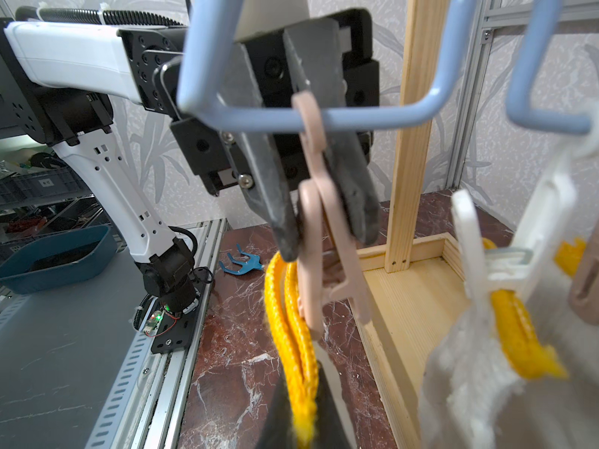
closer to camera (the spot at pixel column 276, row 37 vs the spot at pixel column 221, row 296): spot at pixel column 276, row 37
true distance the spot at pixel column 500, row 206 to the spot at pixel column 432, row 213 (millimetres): 167
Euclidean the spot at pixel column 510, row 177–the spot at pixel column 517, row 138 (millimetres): 84
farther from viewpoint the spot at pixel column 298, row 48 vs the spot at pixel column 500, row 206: spot at pixel column 500, row 206
